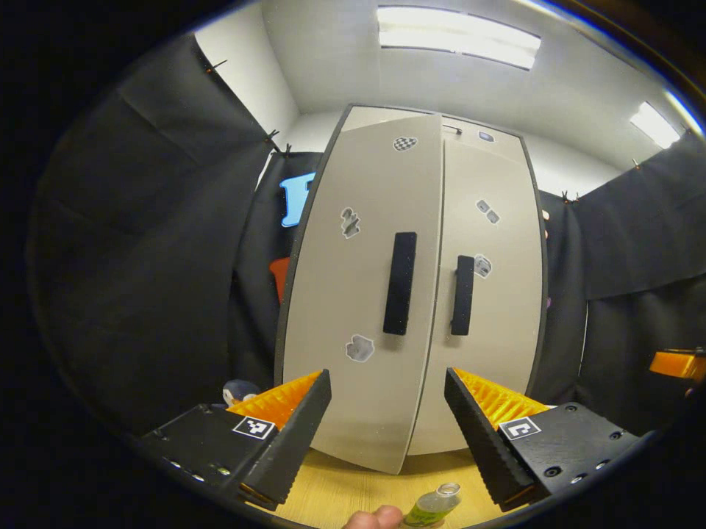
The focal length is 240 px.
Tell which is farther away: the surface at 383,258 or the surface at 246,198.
surface at 246,198

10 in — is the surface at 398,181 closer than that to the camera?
Nope

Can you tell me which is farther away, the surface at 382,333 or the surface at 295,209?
surface at 295,209

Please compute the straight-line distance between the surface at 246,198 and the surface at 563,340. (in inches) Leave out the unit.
73.5

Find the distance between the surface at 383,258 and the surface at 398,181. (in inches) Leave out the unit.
6.7

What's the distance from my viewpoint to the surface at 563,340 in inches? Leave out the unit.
33.0

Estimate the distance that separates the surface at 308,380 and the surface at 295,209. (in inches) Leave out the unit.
43.4

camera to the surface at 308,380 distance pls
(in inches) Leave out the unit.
5.2

